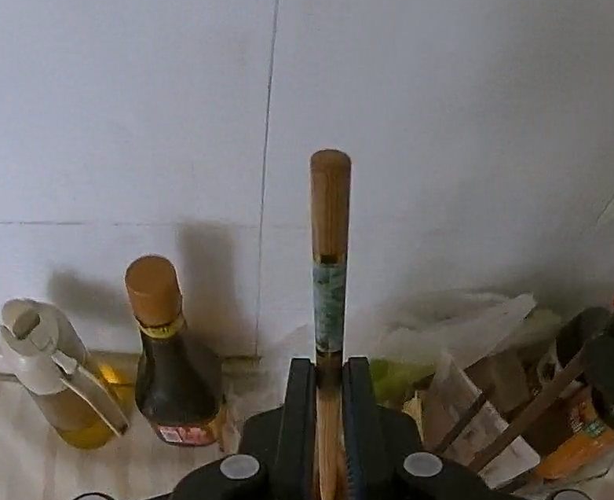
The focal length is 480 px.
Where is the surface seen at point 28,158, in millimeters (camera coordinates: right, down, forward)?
(-174, -56, 261)

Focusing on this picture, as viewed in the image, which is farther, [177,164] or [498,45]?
[177,164]

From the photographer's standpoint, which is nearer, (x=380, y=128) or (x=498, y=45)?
(x=498, y=45)

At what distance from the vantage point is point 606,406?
1.094 ft

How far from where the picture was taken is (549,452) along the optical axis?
383mm

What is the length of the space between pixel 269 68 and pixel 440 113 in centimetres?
10.0

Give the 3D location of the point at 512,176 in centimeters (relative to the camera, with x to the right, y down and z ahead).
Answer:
(13.6, -4.9, 29.8)

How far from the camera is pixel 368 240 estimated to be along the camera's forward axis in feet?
1.114

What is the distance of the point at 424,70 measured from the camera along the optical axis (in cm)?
23.6

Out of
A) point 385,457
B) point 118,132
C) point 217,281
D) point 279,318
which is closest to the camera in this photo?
point 385,457

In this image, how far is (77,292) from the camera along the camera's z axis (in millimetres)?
370

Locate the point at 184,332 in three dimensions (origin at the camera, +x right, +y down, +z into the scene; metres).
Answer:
(-0.086, 0.058, 0.326)

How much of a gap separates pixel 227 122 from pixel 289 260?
5.01 inches

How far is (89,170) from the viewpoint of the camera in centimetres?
27.5

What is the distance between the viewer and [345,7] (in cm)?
20.8

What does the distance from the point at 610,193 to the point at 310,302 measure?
0.256m

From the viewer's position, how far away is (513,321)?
35.9 cm

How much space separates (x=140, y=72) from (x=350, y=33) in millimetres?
109

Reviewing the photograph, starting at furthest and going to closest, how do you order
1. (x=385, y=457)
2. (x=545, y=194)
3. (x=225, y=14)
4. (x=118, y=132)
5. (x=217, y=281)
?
(x=217, y=281) > (x=545, y=194) > (x=118, y=132) > (x=225, y=14) > (x=385, y=457)

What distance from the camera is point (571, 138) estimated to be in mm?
274

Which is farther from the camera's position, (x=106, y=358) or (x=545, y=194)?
(x=106, y=358)

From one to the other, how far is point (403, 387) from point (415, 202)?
15.2cm

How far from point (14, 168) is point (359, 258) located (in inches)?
9.87
